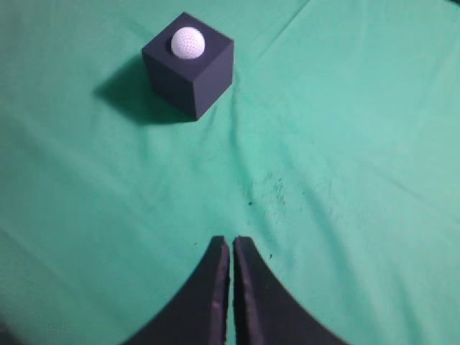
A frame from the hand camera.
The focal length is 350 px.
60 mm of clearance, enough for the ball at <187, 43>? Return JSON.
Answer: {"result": true}
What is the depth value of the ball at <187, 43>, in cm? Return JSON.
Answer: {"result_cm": 41.0}
